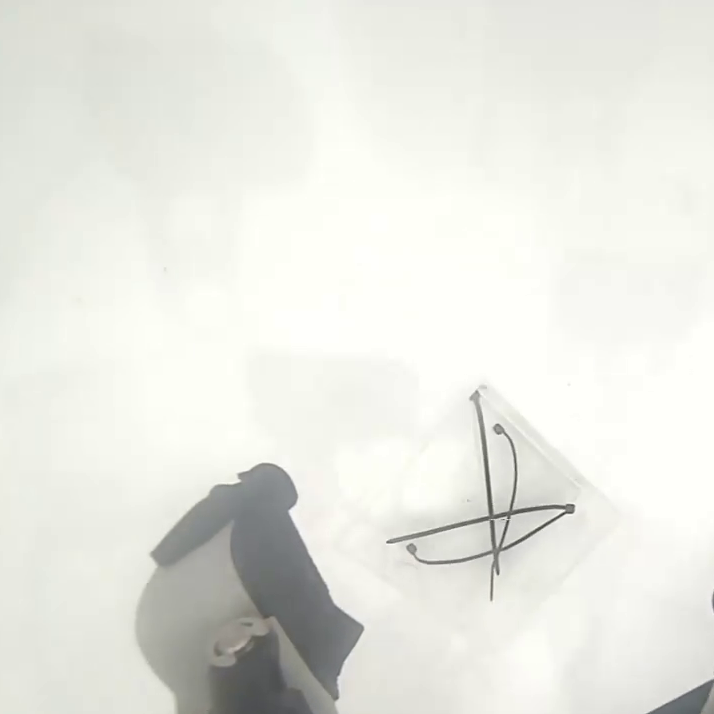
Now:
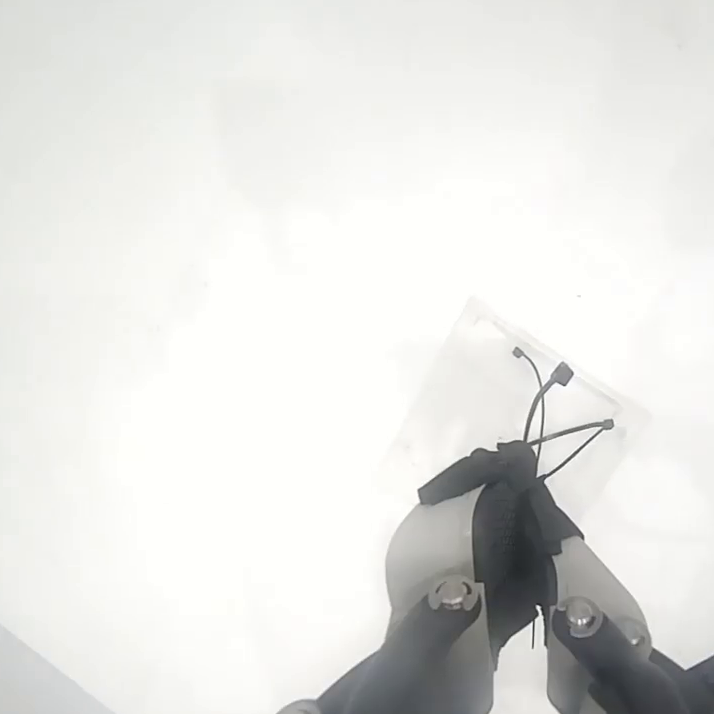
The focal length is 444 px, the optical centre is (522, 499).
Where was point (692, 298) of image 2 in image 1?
[660, 413]
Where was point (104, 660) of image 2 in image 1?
out of view
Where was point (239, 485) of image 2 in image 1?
[144, 517]
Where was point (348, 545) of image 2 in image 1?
hidden
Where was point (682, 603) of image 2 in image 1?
[607, 681]
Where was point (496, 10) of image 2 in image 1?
[545, 129]
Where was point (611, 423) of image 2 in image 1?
[572, 508]
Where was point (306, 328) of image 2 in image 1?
[281, 359]
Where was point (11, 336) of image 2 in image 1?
out of view
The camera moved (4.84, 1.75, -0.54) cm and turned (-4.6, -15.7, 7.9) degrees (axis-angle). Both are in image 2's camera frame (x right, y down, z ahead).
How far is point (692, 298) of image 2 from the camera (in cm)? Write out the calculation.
In image 1: (660, 413)
Lens distortion: small
With the camera's turn undone = (660, 413) rotated by (4.6, 15.7, -7.9) degrees = (796, 330)
Disparity in x = 796 - 692 = 104 px
Pixels from centre = 796 - 522 = 274 px
Depth = (focal length × move right - pixels from centre × move ahead) / disparity = (444 × 4.84 - 274 × (-0.54)) / 104 = (2148.96 - (-147.96)) / 104 = 2296.92 / 104 = 22.1 cm
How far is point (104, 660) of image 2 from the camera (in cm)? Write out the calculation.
In image 1: out of view, so can't triangulate
Depth ≈ 28.4 cm
